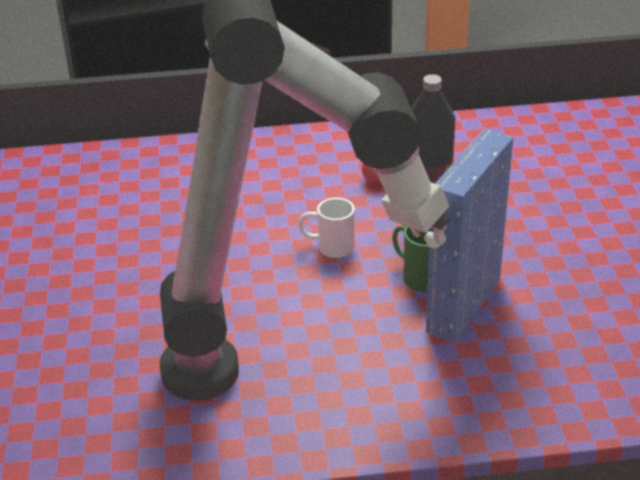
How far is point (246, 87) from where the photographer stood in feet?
4.998

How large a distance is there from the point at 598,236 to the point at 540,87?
53.3 centimetres

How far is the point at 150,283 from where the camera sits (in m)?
2.054

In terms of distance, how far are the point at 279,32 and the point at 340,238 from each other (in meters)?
0.670

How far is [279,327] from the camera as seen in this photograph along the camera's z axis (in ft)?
6.410

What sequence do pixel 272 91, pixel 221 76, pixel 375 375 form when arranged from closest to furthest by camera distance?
1. pixel 221 76
2. pixel 375 375
3. pixel 272 91

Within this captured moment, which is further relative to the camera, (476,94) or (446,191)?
(476,94)

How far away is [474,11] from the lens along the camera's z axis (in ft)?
15.949

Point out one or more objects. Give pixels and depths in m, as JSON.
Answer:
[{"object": "box", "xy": [469, 234], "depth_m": 1.812}]

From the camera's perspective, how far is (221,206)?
5.353 ft

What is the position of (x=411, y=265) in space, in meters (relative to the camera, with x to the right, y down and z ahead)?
(0.158, 0.044, 1.994)

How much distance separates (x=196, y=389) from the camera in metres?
1.801

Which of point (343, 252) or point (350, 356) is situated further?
point (343, 252)

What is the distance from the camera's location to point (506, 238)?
2.134 meters

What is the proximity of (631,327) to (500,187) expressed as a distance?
0.331m

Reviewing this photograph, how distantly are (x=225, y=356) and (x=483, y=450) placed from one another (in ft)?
1.426

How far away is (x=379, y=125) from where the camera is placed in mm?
1566

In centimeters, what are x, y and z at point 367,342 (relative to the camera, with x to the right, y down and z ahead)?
(7.9, 17.1, 191.9)
